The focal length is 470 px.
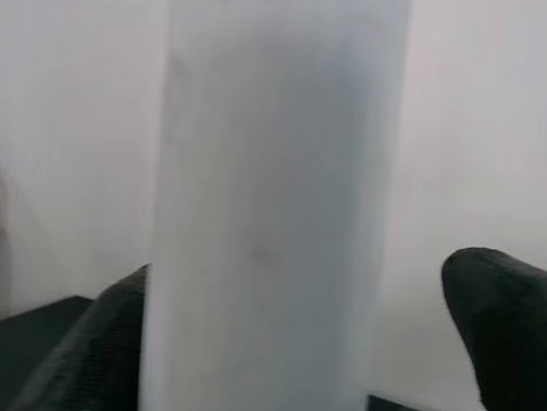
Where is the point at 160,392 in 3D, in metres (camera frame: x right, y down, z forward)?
(-0.016, 0.026, 0.063)

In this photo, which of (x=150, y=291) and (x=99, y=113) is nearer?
(x=150, y=291)

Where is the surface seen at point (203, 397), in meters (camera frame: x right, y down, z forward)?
(-0.009, 0.026, 0.061)

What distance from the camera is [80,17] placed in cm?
81.8

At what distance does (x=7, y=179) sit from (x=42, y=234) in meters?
0.140

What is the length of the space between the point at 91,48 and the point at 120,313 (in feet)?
2.782

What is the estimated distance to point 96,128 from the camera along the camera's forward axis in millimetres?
822

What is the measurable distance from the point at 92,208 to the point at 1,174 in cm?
26.3

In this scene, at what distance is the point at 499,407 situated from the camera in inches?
2.76

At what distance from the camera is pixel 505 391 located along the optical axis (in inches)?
2.70

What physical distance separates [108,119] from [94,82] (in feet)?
0.230

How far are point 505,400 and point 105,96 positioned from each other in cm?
83.8

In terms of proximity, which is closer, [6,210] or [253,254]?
[253,254]

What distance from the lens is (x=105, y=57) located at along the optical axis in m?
0.804

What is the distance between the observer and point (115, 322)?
0.223 feet

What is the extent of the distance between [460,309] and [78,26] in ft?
2.919

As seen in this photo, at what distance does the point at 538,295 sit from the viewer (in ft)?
0.230

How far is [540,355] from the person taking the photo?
63mm

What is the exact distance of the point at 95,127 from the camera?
0.824m

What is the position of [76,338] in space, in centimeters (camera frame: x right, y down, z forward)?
(-2.8, 1.9, 6.6)
